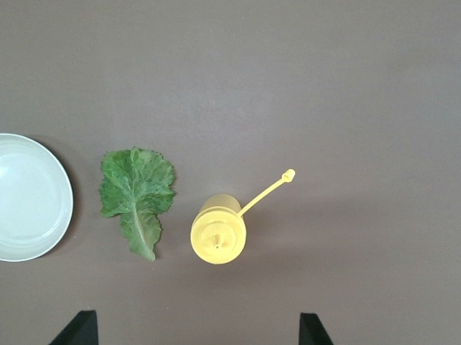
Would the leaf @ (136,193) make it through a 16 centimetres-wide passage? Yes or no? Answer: Yes.
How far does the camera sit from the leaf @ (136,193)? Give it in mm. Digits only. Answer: 523
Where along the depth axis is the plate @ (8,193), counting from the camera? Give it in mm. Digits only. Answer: 537
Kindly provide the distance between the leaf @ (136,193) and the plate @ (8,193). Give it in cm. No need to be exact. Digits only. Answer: 21
